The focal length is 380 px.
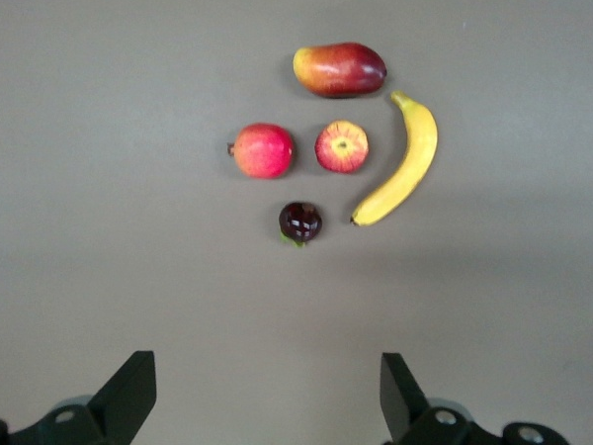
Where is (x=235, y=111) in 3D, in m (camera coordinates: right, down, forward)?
(-0.088, -0.161, 0.556)

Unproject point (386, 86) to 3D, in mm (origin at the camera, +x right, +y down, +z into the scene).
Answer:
(127, -190, 539)

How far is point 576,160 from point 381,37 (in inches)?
12.80

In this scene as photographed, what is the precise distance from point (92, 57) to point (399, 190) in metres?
0.48

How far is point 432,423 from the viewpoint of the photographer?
0.334ft

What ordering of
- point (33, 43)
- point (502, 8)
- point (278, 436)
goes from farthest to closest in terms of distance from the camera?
point (278, 436) → point (33, 43) → point (502, 8)

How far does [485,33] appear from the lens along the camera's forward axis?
0.52 meters

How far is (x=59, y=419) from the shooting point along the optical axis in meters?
0.10

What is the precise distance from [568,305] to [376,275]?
0.29 metres

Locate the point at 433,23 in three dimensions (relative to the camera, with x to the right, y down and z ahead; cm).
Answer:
(18.6, -27.0, 52.2)

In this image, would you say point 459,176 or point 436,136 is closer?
point 436,136

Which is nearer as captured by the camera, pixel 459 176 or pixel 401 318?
pixel 459 176

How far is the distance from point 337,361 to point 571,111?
497 millimetres

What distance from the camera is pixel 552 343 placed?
1.924ft

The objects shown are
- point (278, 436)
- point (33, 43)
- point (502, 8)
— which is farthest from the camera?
point (278, 436)

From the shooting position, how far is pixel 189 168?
574 millimetres

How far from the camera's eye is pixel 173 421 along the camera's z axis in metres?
0.65

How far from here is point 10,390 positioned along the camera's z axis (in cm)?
65.7

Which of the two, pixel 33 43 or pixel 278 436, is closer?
pixel 33 43

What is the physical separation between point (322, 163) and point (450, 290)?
0.917 feet

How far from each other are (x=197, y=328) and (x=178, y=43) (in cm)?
43.5

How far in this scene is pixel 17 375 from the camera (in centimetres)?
65.1

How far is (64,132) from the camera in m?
0.57
